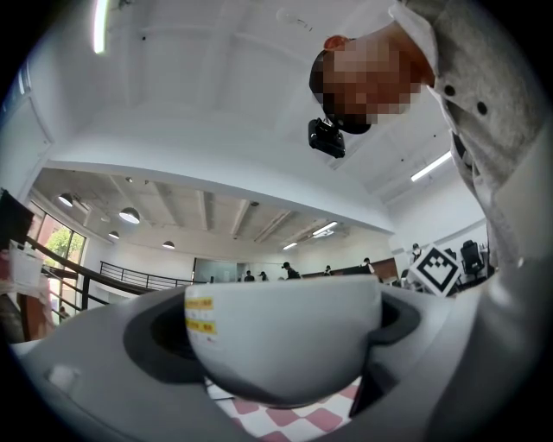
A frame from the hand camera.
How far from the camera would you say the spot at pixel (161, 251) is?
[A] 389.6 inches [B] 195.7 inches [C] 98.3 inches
B

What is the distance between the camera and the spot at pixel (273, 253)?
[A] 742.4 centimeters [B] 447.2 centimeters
A

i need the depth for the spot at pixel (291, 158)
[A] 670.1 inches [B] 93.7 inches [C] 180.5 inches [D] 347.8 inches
B

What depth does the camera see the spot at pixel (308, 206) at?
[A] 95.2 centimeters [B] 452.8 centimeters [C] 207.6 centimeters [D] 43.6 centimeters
C

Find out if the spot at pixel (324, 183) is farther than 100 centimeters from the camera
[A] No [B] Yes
B

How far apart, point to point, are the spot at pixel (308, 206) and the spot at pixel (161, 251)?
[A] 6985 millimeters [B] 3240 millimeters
A

